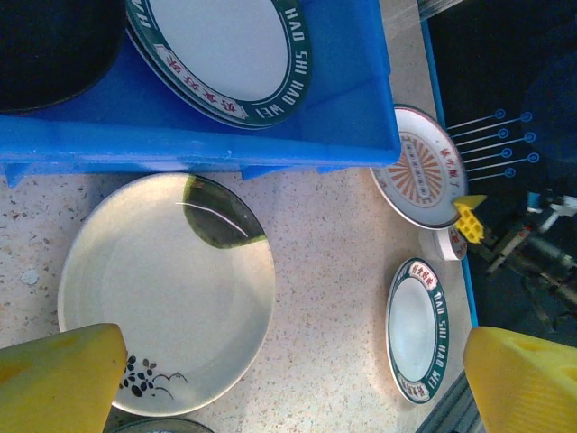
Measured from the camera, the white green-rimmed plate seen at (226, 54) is 0.28 metres away.
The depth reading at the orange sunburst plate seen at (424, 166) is 0.52 metres.
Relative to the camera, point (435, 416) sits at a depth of 0.49 metres.
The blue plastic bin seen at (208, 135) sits 0.16 metres from the camera.
